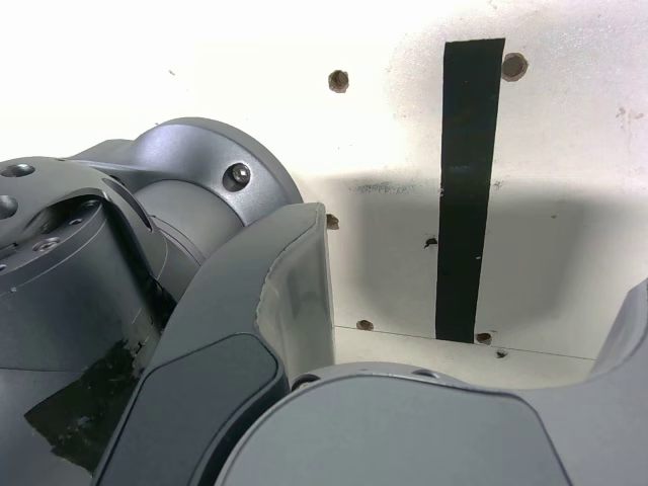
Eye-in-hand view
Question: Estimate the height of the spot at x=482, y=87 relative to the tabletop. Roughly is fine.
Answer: 0 millimeters

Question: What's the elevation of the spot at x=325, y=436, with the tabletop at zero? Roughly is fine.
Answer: 135 millimeters

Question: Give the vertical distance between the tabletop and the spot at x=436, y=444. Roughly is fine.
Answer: 133 millimeters

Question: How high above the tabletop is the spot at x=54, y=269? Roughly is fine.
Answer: 108 millimeters

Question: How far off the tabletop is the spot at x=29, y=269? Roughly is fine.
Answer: 112 millimeters

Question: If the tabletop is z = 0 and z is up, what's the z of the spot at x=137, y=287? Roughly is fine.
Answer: 90 millimeters

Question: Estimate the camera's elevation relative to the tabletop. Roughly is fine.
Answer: 163 millimeters

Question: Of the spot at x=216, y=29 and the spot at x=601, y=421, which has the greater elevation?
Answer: the spot at x=601, y=421

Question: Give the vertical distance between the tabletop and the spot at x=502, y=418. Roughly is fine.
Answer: 127 millimeters

